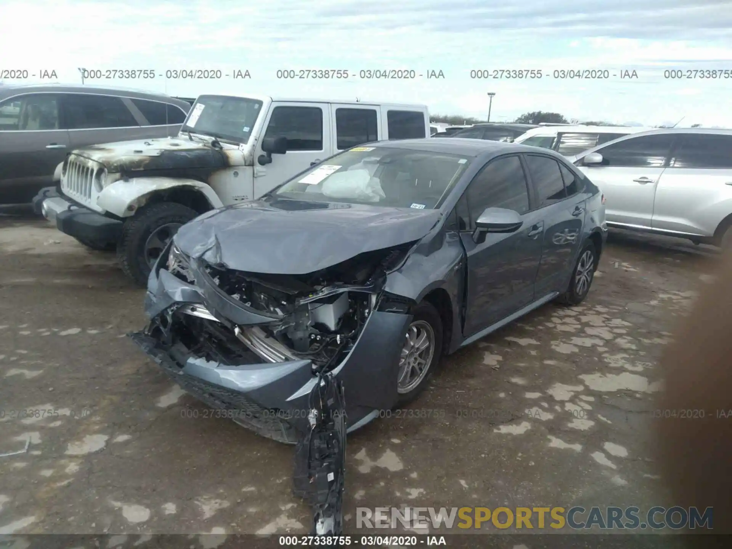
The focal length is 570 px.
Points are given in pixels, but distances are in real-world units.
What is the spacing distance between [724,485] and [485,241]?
7.88ft

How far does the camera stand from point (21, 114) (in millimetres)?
7652

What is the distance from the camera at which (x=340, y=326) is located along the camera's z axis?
318 centimetres

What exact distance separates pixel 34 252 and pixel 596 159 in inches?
308

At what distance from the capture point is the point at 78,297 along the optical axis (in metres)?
5.31

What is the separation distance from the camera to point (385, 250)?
3.35 meters

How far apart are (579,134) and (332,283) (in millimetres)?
9718

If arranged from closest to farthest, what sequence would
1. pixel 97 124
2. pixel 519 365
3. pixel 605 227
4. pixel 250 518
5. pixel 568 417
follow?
pixel 250 518 → pixel 568 417 → pixel 519 365 → pixel 605 227 → pixel 97 124

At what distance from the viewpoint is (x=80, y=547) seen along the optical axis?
2.48 metres

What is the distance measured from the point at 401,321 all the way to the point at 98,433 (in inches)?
73.3

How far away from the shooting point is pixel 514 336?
4969 millimetres

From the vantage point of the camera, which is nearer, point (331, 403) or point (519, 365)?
point (331, 403)

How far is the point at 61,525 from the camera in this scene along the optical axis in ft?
8.50

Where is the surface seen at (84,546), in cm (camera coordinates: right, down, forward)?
(-123, 119, 249)

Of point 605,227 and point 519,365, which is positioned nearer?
point 519,365

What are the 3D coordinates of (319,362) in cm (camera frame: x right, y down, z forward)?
(-25, 47, 302)

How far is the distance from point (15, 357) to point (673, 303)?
6.26m

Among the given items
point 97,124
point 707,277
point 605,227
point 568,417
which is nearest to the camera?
point 707,277

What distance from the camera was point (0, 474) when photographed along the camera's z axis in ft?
9.55

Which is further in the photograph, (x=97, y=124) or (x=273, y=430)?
(x=97, y=124)

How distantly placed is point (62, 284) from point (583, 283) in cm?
523

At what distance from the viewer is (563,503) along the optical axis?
291cm

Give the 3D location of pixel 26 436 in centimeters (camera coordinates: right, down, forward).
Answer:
(-192, 92, 322)
